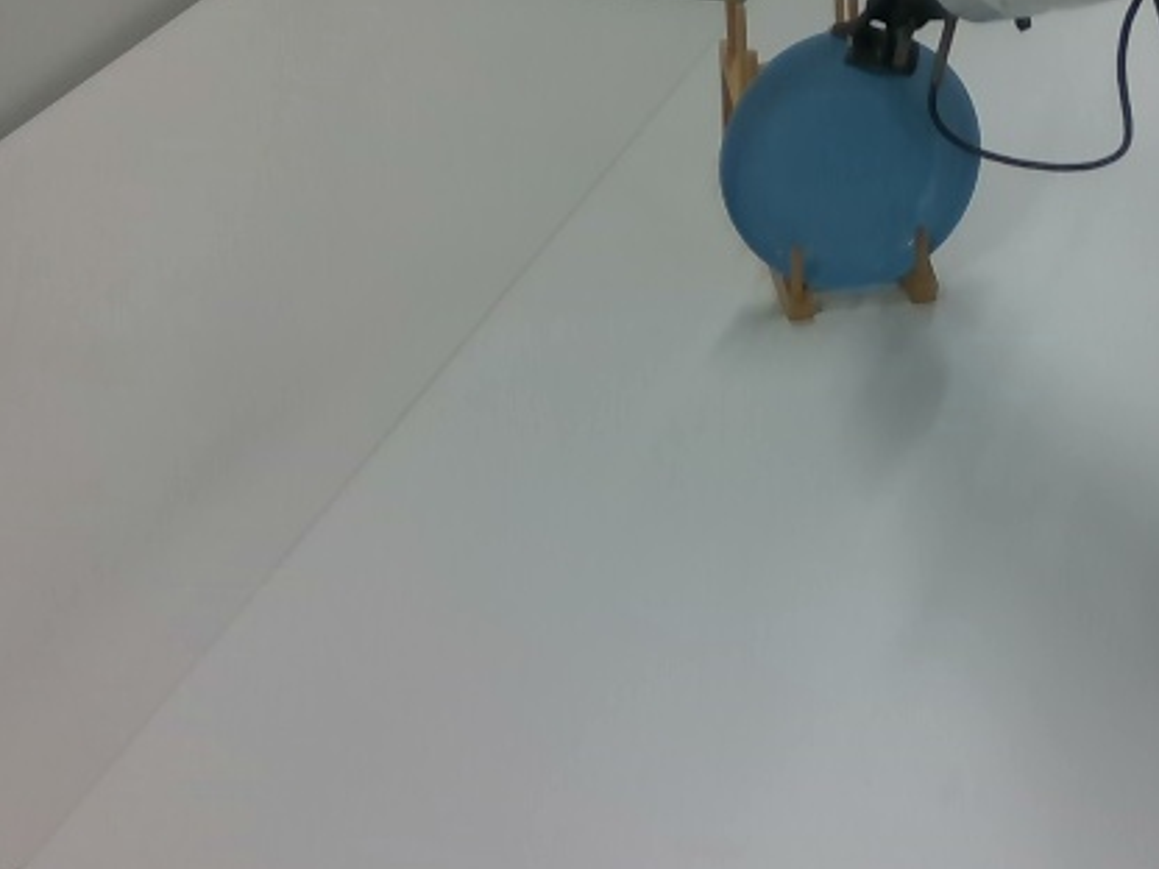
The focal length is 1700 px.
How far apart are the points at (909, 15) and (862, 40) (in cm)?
6.1
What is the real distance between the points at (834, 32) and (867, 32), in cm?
4.1
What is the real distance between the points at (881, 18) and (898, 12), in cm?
3.6
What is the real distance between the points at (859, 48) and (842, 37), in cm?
4.9
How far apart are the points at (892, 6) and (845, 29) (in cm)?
6.7
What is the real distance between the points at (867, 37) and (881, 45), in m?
0.05
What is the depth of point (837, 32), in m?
1.19
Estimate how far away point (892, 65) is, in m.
1.12
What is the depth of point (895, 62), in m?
1.11
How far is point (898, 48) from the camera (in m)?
1.11
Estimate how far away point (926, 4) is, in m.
1.07
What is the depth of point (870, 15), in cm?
113.8
